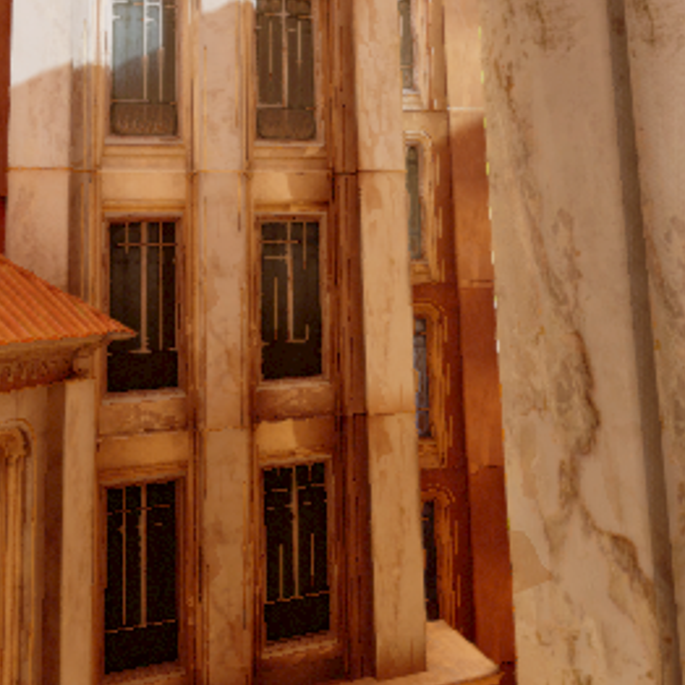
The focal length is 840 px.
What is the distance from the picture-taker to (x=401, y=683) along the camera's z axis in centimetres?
1374

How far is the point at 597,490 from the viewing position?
2.89 meters

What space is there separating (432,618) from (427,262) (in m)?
7.38

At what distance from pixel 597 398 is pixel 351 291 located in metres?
10.9

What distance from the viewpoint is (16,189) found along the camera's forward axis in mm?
12171

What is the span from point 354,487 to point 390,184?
4.80m

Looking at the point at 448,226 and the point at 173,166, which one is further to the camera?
the point at 448,226

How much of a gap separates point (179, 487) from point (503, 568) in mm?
7879

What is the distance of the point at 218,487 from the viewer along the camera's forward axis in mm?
13307

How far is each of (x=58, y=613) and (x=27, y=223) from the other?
5010 millimetres

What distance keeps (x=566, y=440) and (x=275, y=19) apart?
12.3 meters

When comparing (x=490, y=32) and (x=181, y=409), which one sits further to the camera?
(x=181, y=409)

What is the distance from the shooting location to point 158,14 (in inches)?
518

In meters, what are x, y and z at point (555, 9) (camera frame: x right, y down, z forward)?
(0.78, -1.22, 2.81)

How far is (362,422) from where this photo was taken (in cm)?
1383

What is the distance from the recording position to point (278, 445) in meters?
13.7

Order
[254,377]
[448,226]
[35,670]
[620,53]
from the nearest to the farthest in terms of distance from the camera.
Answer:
[620,53]
[35,670]
[254,377]
[448,226]

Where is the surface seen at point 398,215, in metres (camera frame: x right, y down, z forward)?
(0.96, -2.16, 13.62)

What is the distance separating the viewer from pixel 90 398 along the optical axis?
1184cm

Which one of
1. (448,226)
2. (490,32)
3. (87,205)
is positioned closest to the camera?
(490,32)

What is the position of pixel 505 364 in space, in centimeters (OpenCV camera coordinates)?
(60, 6, 304)

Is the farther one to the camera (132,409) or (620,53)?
(132,409)

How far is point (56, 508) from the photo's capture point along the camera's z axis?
11267mm
